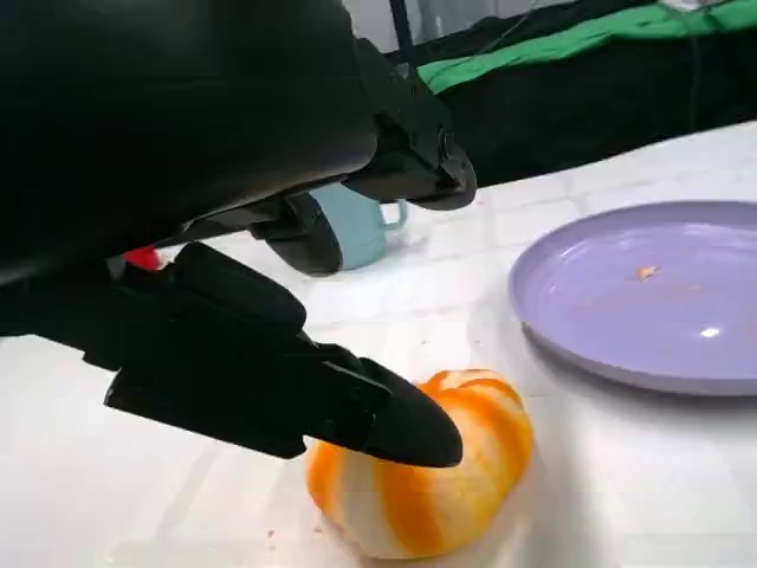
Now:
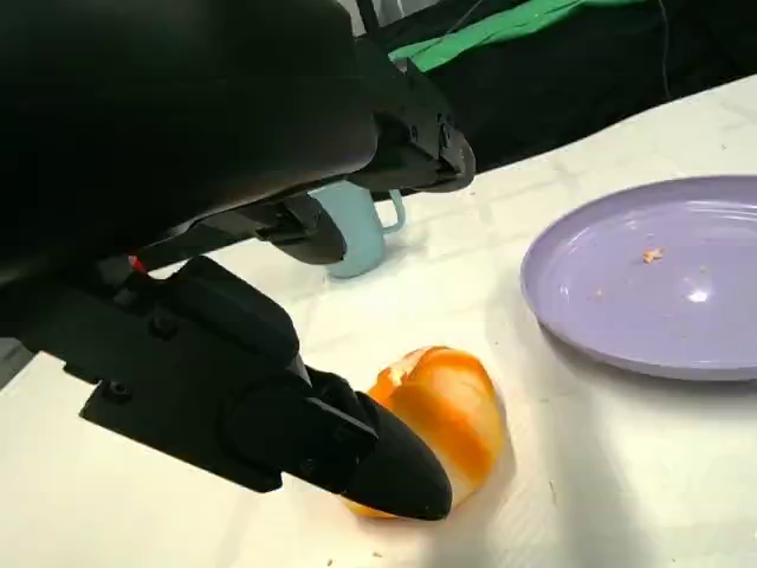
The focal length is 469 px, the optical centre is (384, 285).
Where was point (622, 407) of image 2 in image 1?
[592, 412]
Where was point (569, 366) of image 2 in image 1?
[546, 369]
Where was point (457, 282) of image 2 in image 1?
[450, 282]
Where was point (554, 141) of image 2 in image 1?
[572, 167]
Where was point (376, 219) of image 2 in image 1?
[379, 215]
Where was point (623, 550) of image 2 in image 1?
[570, 549]
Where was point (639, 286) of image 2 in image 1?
[628, 300]
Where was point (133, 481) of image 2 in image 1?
[102, 438]
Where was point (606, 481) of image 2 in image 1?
[564, 480]
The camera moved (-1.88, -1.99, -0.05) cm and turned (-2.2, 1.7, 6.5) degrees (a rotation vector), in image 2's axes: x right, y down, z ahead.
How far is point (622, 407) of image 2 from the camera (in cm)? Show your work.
Match in image 1: (592, 412)
Lens distortion: small
Corrected for the turn = (592, 412) rotated by (2.2, -1.7, -6.5) degrees = (586, 368)
Disparity in y = 368 - 407 = -39 px
Pixels from centre = 368 - 285 = 83 px
Depth = (focal length × move down - pixels from centre × move ahead) / disparity = (469 × (-1.99) - 83 × (-0.05)) / (-39) = (-933.31 - (-4.15)) / (-39) = -929.16 / (-39) = 23.8 cm
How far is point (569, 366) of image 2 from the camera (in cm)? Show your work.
Match in image 1: (546, 369)
Lens distortion: small
Corrected for the turn = (546, 369) rotated by (2.2, -1.7, -6.5) degrees = (537, 332)
Disparity in y = 332 - 366 = -34 px
Pixels from centre = 332 - 285 = 47 px
Depth = (focal length × move down - pixels from centre × move ahead) / disparity = (469 × (-1.99) - 47 × (-0.05)) / (-34) = (-933.31 - (-2.35)) / (-34) = -930.96 / (-34) = 27.4 cm
